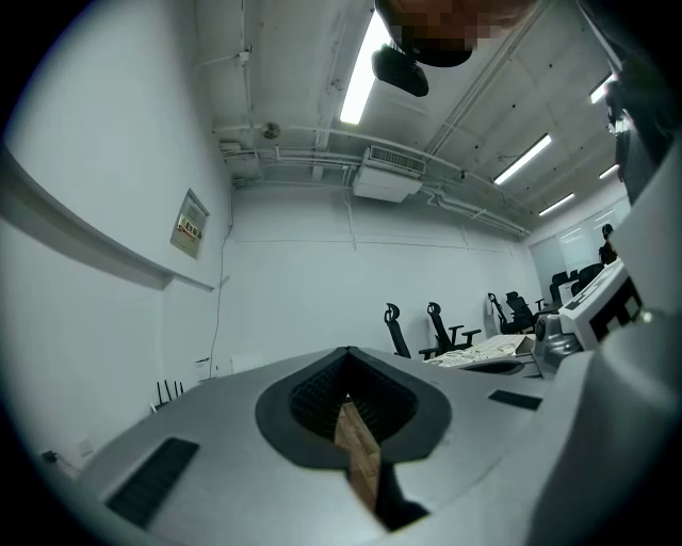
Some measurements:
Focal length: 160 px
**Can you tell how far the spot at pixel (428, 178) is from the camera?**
2.20 metres

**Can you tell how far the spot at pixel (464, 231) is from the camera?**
2.94 metres

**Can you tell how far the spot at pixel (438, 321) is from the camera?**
1.76 metres

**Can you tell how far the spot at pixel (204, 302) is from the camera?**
1.36 metres

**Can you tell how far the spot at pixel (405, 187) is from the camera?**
2.06 metres

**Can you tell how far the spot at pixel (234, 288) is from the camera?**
1.67 metres

